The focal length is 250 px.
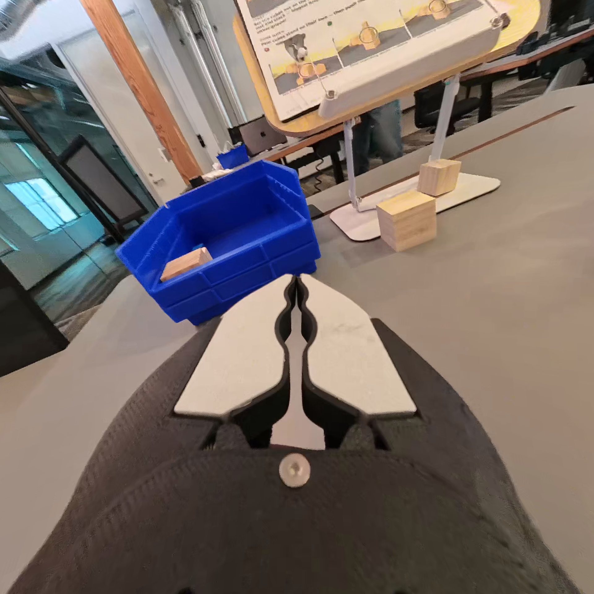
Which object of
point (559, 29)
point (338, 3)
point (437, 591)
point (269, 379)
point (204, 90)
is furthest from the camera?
point (204, 90)

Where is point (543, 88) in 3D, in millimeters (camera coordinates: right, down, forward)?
(3596, -3045, 3641)

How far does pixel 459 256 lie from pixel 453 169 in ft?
0.585

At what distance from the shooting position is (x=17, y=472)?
0.802 feet

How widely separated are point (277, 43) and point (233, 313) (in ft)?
1.345

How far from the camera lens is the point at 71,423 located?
0.898ft

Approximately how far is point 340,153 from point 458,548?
16.456 feet

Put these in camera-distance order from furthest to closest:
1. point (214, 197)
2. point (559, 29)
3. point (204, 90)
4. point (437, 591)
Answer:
point (204, 90) > point (559, 29) > point (214, 197) > point (437, 591)

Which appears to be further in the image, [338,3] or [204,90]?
[204,90]

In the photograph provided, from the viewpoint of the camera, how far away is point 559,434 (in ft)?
0.429

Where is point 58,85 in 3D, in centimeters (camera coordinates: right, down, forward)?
(-337.2, -298.7, 352.6)

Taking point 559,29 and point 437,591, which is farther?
point 559,29

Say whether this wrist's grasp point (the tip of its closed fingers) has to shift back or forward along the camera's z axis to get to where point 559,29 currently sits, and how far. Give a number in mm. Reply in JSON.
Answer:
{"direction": "forward", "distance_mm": 1603}

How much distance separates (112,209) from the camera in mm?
1113

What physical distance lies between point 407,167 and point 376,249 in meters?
0.351

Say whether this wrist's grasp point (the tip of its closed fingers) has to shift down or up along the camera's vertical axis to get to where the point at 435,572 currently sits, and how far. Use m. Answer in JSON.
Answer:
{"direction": "down", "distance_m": 0.052}

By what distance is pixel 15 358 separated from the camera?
725 mm

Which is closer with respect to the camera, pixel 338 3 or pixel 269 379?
pixel 269 379

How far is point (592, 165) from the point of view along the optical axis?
0.313m

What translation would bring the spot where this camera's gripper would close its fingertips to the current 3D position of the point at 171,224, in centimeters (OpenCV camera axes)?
(-22.8, -12.2, 31.1)

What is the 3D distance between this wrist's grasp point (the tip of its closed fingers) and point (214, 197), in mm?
445

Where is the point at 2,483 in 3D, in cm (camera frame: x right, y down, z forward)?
(-28.4, 18.0, 24.0)

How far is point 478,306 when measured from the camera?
210mm

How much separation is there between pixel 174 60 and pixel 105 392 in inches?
160.66

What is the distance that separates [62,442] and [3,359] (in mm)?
769

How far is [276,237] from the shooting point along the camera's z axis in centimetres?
28.9

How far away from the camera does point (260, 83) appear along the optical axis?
12.85 inches
